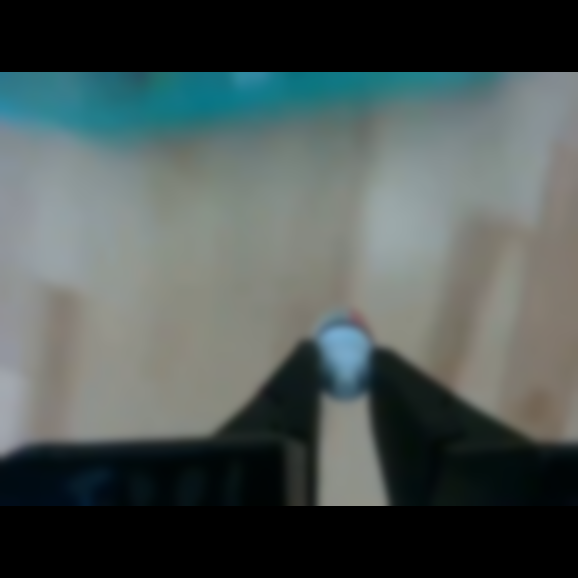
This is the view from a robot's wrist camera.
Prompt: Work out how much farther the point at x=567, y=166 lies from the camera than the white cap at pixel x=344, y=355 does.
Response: around 3.7 in

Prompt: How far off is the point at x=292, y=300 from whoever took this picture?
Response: around 8.3 in

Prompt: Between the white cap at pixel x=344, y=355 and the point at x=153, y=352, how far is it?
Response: around 5.9 in

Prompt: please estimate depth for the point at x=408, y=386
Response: around 3.0 in

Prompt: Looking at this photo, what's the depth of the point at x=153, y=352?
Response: around 8.6 in

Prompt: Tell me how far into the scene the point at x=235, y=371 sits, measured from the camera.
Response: around 8.6 in

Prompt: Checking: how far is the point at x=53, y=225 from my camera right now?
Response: around 8.5 in

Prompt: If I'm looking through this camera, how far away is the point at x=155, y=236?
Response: around 8.4 in

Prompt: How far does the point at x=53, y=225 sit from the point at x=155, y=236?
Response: around 2.2 in

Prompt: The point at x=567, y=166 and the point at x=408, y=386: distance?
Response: around 7.5 in

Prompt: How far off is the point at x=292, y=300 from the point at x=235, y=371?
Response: around 2.0 in

